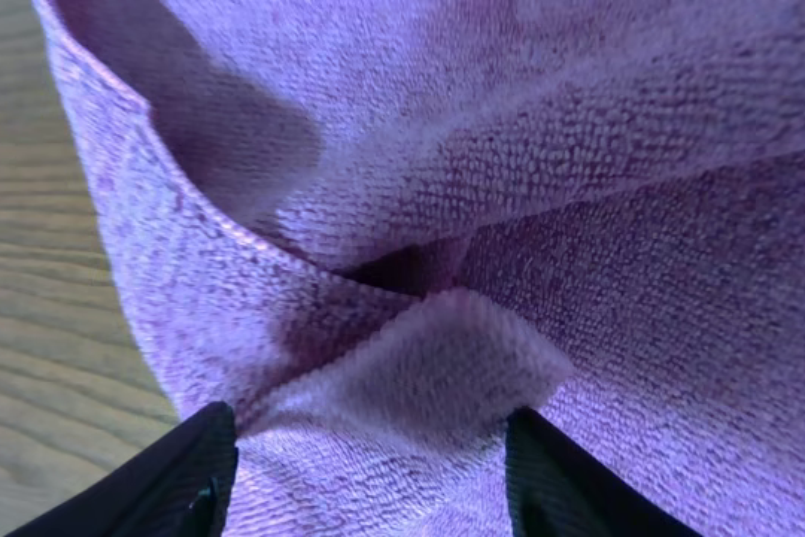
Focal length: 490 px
1. Determine the lateral and vertical displacement of the end effector required to align it with the cloth seen at (495, 149) in the gripper's frame. (Unit: inches) Just the number. Positive means right and down.
1, -2
2. What is the depth value of the cloth seen at (495, 149)? (Unit: inches) Just the number.
3
